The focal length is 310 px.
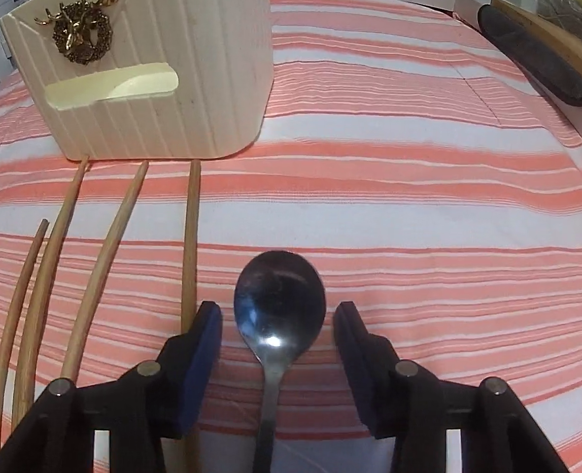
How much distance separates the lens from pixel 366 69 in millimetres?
240

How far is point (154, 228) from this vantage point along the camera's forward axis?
15.0 centimetres

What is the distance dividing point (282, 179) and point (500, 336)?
13.8 centimetres

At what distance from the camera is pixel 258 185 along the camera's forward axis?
6.47 inches

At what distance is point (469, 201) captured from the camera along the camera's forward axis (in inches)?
6.18

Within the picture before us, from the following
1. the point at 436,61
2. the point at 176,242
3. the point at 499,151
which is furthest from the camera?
the point at 436,61

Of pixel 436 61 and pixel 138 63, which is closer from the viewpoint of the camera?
pixel 138 63

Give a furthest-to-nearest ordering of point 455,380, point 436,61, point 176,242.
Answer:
point 436,61
point 176,242
point 455,380

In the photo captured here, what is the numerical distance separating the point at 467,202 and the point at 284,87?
0.510 ft

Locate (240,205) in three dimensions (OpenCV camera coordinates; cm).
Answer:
(-2.6, -1.6, 15.7)

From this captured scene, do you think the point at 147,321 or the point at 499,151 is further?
the point at 499,151

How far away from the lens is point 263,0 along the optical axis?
151 mm

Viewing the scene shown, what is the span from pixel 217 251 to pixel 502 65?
0.379 meters

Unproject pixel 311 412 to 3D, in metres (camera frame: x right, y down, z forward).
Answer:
(0.008, 0.066, 0.104)

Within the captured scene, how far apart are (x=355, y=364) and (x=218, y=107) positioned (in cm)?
13.5

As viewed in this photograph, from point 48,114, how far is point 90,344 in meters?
0.149

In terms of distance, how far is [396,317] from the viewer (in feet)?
0.407

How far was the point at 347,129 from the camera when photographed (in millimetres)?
191

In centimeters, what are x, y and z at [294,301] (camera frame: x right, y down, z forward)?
(0.1, 2.2, 10.4)

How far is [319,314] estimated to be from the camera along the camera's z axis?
10.7 cm

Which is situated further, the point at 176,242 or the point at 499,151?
the point at 499,151

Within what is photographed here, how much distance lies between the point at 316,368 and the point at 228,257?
2.47 inches

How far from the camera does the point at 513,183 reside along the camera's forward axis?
16.4cm
